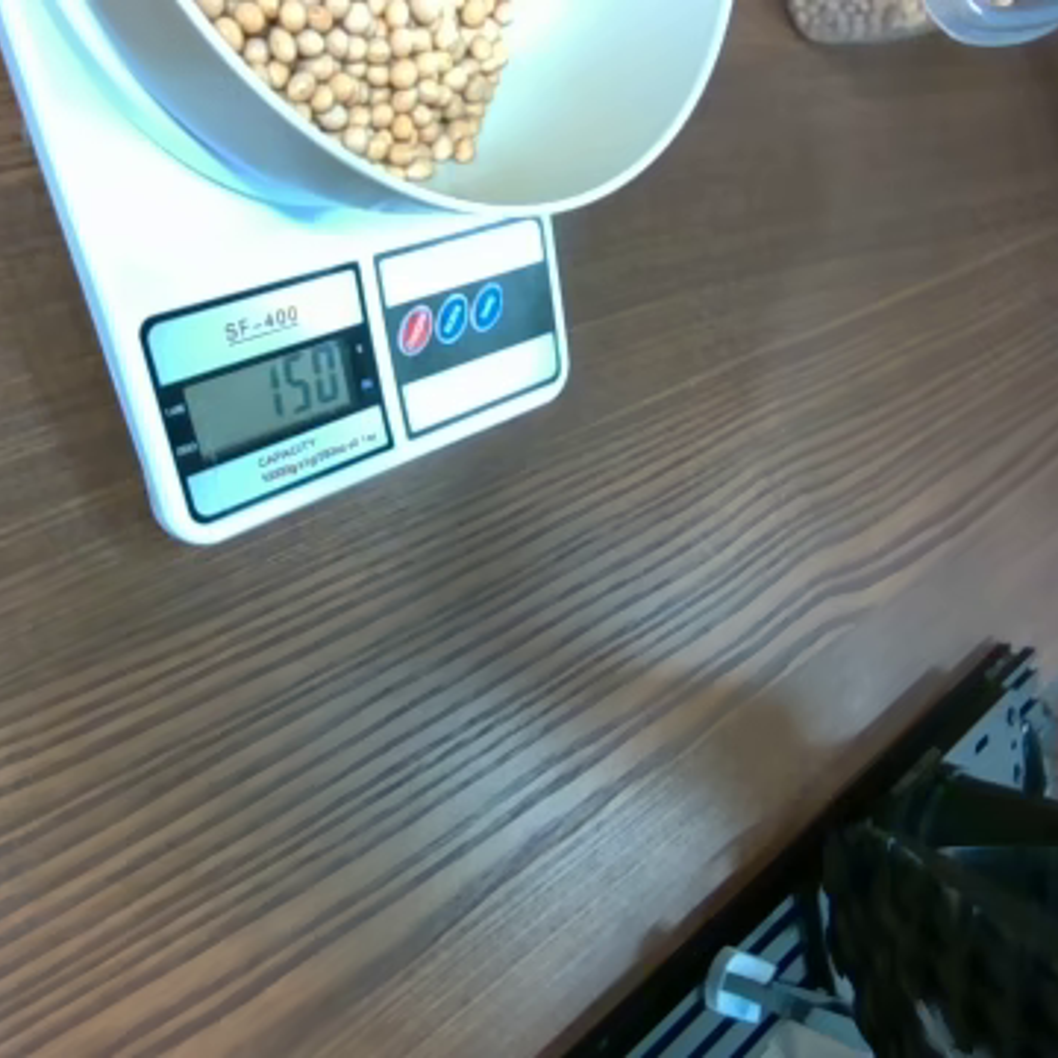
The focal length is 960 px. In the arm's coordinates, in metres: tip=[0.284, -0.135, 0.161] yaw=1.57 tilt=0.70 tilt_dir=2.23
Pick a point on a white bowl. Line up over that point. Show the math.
White bowl: at (615, 57)
Spot straight below the gripper: (23, 631)
Gap right in the picture ≈ 0.129 m
Gap up in the picture ≈ 0.148 m
Picture right, in the arm's axes = (cos(yaw), sin(yaw)) = (cos(1.57), sin(1.57)) = (0.001, 1.000)
Picture up, in the arm's axes = (-sin(yaw), cos(yaw)) = (-1.000, 0.001)
Move = gap right × picture right + gap up × picture up = 0.129 × (0.001, 1.000) + 0.148 × (-1.000, 0.001) = (-0.148, 0.129) m
New position = tip + move = (0.284, -0.135) + (-0.148, 0.129) = (0.136, -0.006) m
Distance to move = √((-0.148)² + 0.129²) = 0.196 m
Already lined up (within 0.02 m)? 0.196 ≥ 0.02, so no
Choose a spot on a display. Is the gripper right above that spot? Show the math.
Display: at (274, 395)
Spot straight below the gripper: (23, 631)
Gap right in the picture ≈ 0.062 m
Gap up in the picture ≈ 0.062 m
Picture right, in the arm's axes = (cos(yaw), sin(yaw)) = (cos(1.57), sin(1.57)) = (0.001, 1.000)
Picture up, in the arm's axes = (-sin(yaw), cos(yaw)) = (-1.000, 0.001)
Move = gap right × picture right + gap up × picture up = 0.062 × (0.001, 1.000) + 0.062 × (-1.000, 0.001) = (-0.062, 0.062) m
New position = tip + move = (0.284, -0.135) + (-0.062, 0.062) = (0.222, -0.073) m
Distance to move = √((-0.062)² + 0.062²) = 0.088 m
Lined up (within 0.02 m)? 0.088 ≥ 0.02, so no
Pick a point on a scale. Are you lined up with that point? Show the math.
Scale: at (333, 336)
Spot straight below the gripper: (23, 631)
Gap right in the picture ≈ 0.079 m
Gap up in the picture ≈ 0.079 m
Picture right, in the arm's axes = (cos(yaw), sin(yaw)) = (cos(1.57), sin(1.57)) = (0.001, 1.000)
Picture up, in the arm's axes = (-sin(yaw), cos(yaw)) = (-1.000, 0.001)
Move = gap right × picture right + gap up × picture up = 0.079 × (0.001, 1.000) + 0.079 × (-1.000, 0.001) = (-0.079, 0.079) m
New position = tip + move = (0.284, -0.135) + (-0.079, 0.079) = (0.205, -0.056) m
Distance to move = √((-0.079)² + 0.079²) = 0.112 m
Lined up (within 0.02 m)? 0.112 ≥ 0.02, so no
